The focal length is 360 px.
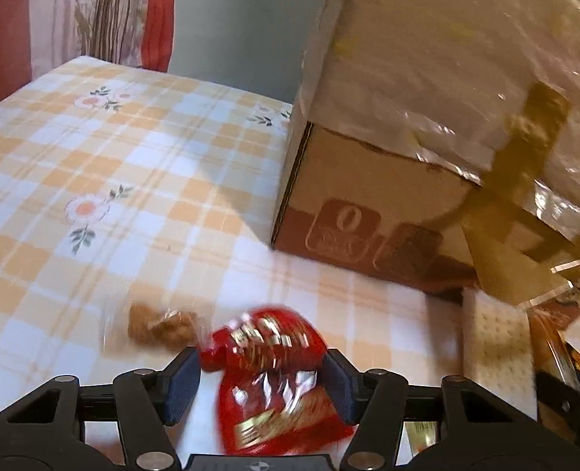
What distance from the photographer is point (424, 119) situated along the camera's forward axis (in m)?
0.16

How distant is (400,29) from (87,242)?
202 millimetres

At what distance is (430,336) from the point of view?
8.41 inches

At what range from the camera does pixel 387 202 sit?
19.2 cm

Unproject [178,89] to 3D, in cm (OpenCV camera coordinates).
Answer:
(-12.4, -17.0, 37.3)

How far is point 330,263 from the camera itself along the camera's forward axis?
0.748ft

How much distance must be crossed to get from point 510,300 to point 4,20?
1.791 feet

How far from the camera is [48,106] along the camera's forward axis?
29.2cm

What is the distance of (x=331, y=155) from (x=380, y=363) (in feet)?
0.38

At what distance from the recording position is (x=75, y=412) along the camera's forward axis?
0.07 m

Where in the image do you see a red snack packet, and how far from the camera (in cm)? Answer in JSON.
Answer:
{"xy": [276, 386], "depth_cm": 14.0}

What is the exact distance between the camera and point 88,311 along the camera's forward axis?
16.1 centimetres

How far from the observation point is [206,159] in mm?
281

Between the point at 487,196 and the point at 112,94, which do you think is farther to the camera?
the point at 112,94

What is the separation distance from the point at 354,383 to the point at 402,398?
0.02 metres

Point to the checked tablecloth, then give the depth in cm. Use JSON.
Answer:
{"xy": [28, 233], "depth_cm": 18.1}

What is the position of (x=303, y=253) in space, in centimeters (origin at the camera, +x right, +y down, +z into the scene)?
(0.8, 1.1, 22.4)

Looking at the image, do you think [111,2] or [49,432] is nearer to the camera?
[49,432]

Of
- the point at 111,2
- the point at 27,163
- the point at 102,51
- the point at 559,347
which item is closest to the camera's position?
the point at 559,347
